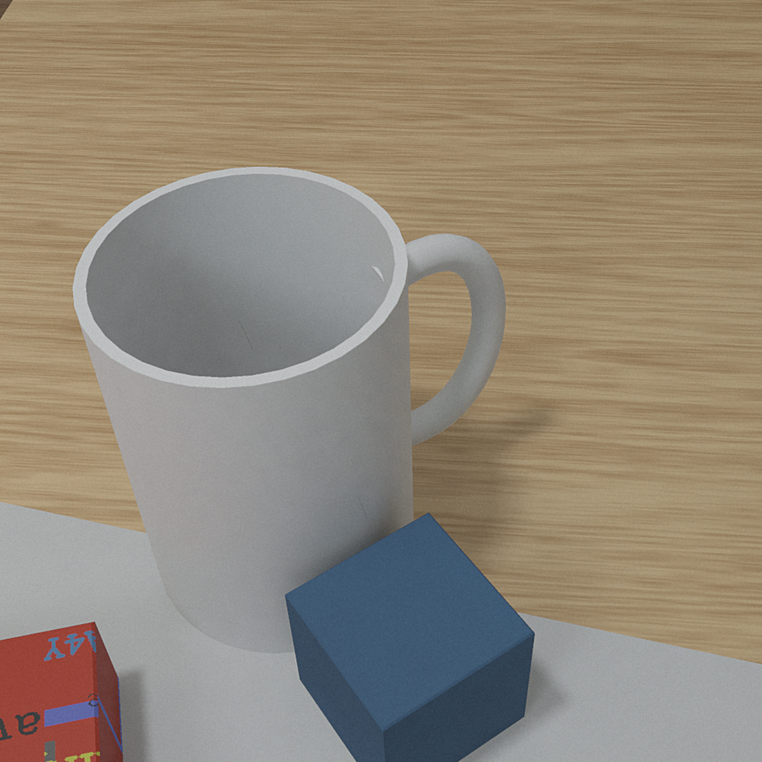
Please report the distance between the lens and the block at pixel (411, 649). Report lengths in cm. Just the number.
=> 26.5
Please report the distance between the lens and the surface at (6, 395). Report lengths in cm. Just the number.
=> 38.9
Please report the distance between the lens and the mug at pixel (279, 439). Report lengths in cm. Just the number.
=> 24.9
